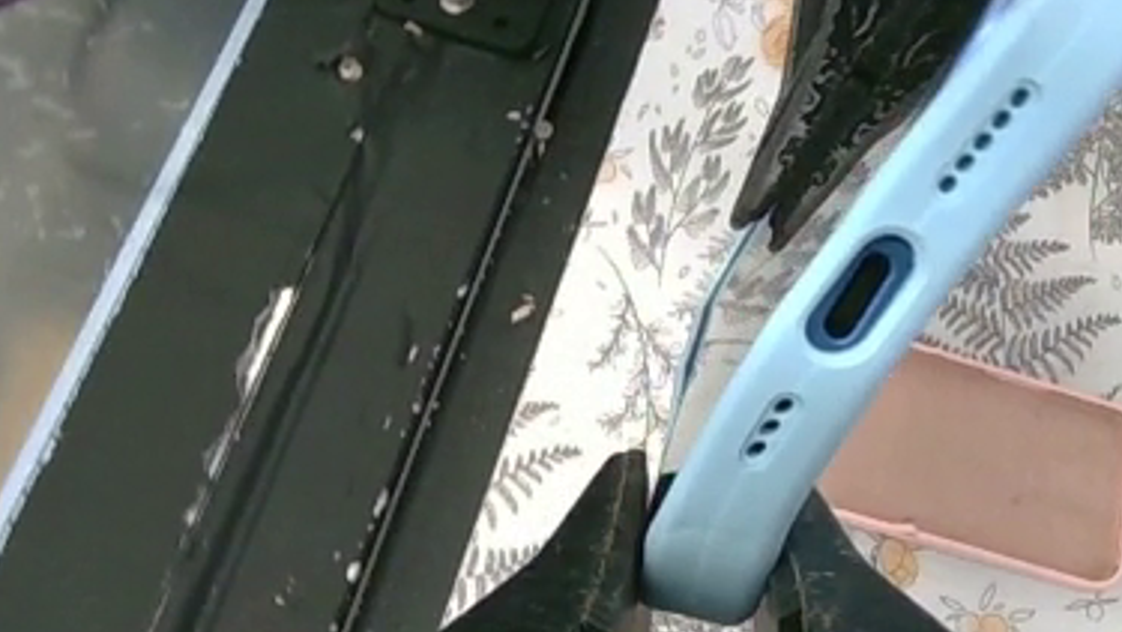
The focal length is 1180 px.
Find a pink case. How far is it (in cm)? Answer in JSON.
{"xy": [973, 462], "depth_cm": 45.6}
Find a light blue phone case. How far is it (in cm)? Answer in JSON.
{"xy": [1072, 22], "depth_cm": 10.2}
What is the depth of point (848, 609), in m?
0.094
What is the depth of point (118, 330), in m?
0.434
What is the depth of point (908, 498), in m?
0.448
